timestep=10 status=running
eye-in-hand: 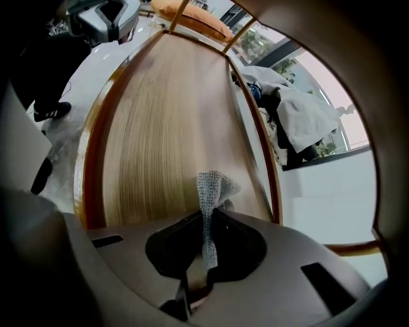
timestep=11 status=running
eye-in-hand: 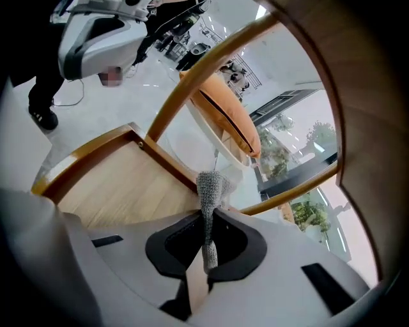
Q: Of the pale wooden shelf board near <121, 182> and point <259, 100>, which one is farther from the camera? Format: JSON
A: {"estimate": "point <259, 100>"}
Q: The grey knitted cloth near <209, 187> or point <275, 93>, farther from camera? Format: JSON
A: {"estimate": "point <275, 93>"}
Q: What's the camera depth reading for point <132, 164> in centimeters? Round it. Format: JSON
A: {"estimate_cm": 9}
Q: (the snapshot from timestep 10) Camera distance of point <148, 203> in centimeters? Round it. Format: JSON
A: {"estimate_cm": 8}
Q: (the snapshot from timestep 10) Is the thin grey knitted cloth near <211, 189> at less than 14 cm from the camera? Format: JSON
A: {"estimate": true}
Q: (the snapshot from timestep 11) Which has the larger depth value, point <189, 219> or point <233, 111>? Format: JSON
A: {"estimate": "point <233, 111>"}
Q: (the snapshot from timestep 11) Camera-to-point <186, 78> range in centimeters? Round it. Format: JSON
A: {"estimate_cm": 7}
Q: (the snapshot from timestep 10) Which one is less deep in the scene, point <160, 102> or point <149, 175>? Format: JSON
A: {"estimate": "point <149, 175>"}
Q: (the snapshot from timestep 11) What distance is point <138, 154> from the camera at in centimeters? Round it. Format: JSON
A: {"estimate_cm": 11}
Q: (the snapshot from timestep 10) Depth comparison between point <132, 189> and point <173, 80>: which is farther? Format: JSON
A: {"estimate": "point <173, 80>"}
